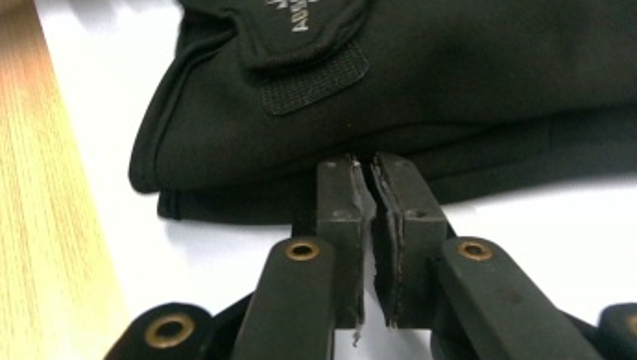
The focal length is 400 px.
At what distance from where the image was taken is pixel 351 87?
3.95 inches

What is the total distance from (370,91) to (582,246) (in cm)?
7.4

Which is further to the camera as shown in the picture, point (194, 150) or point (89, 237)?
point (89, 237)

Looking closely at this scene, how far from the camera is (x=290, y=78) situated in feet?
0.34

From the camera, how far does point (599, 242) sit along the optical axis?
110 millimetres

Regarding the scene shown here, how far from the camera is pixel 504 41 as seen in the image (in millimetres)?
97

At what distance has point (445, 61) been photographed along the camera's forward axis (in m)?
0.10

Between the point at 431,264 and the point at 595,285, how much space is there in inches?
2.36

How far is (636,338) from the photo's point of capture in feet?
0.18

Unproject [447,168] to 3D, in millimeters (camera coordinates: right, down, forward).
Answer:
(31, -3, 95)

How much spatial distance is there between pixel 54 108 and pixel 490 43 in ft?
0.58

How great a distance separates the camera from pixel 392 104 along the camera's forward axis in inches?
4.06

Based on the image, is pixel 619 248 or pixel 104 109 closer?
pixel 619 248

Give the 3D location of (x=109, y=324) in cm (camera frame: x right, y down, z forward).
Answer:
(-6.5, 4.5, 12.8)

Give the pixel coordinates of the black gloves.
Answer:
(492, 63)

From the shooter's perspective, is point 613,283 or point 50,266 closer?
point 613,283

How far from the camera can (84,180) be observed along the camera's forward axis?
15.6 centimetres
